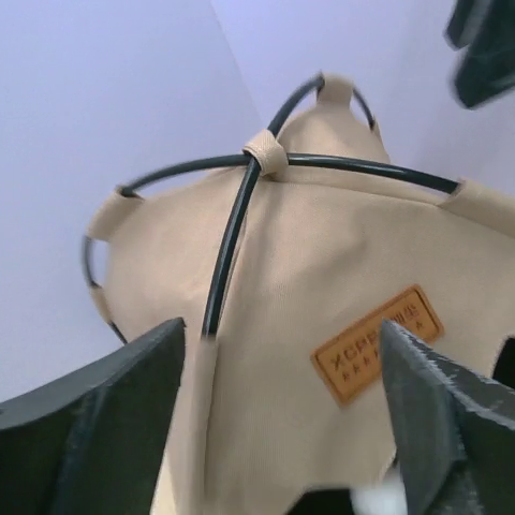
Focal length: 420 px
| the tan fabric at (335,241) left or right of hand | Right. |
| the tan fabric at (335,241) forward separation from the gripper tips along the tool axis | 91mm. |
